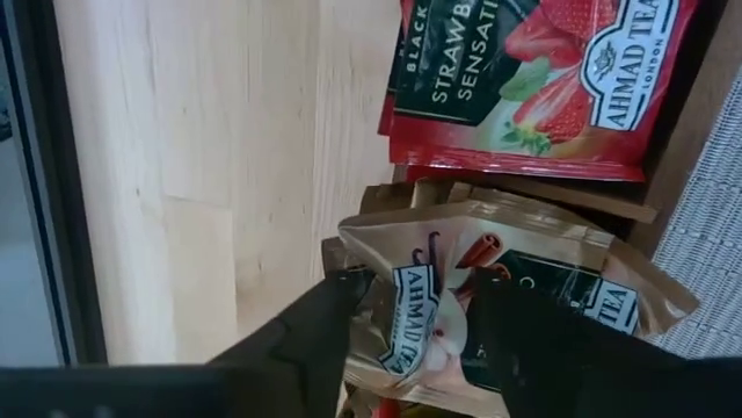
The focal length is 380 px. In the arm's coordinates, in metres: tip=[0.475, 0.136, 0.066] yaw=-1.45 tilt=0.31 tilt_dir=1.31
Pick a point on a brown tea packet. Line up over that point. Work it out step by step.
Brown tea packet: at (448, 316)
Going straight down, the gripper lands at: (408, 278)
Gap right in the picture ~ 0.012 m
Gap up in the picture ~ -0.007 m
Picture right, in the arm's axes = (cos(yaw), sin(yaw)) = (cos(-1.45), sin(-1.45)) = (0.121, -0.993)
Picture up, in the arm's axes = (-sin(yaw), cos(yaw)) = (0.993, 0.121)
Move = gap right * picture right + gap up * picture up = 0.012 * (0.121, -0.993) + (-0.007) * (0.993, 0.121) = (-0.005, -0.013) m
Target = tip + move = (0.475, 0.136) + (-0.005, -0.013) = (0.470, 0.123) m
Length of the move = sqrt((-0.005)**2 + (-0.013)**2) = 0.014 m
Lined up already (within 0.02 m)? 0.014 < 0.02, so yes
